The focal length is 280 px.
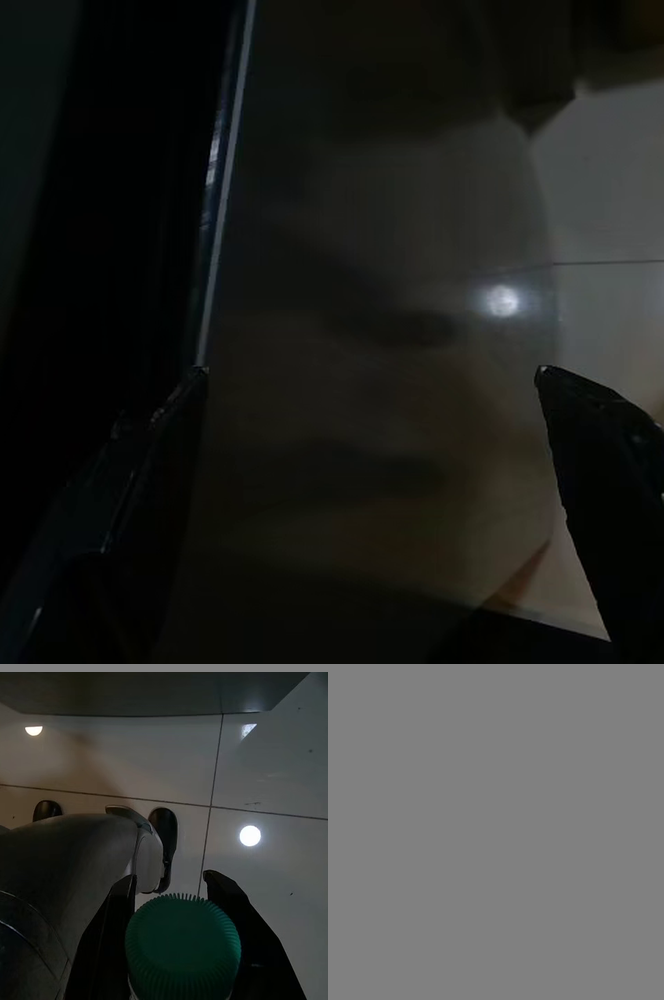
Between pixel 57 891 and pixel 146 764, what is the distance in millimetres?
505

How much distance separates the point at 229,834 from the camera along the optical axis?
0.60 m

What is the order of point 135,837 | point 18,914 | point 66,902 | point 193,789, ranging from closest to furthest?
1. point 18,914
2. point 66,902
3. point 135,837
4. point 193,789

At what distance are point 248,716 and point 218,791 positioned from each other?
0.16 metres

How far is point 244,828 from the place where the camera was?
1.948 ft

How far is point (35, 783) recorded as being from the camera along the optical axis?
634 millimetres

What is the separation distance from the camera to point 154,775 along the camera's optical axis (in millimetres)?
597

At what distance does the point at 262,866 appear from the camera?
60.3 cm

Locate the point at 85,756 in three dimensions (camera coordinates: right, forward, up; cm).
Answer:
(-17.6, 60.8, 17.8)

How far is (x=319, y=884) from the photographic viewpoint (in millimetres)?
596

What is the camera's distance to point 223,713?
560 mm

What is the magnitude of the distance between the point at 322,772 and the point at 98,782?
460 millimetres

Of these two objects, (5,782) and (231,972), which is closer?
(231,972)

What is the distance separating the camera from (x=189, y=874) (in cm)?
61.9

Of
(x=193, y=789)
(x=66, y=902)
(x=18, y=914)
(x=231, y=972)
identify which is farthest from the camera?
(x=193, y=789)

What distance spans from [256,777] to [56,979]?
0.55 metres

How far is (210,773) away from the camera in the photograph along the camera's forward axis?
585 mm

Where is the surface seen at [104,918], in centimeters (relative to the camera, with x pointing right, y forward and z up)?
(-1.8, 8.3, -2.5)

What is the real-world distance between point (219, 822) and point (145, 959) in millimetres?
546

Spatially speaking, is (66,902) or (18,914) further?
(66,902)

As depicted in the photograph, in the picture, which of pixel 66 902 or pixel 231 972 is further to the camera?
pixel 66 902

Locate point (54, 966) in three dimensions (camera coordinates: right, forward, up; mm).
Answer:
(-44, 109, -52)
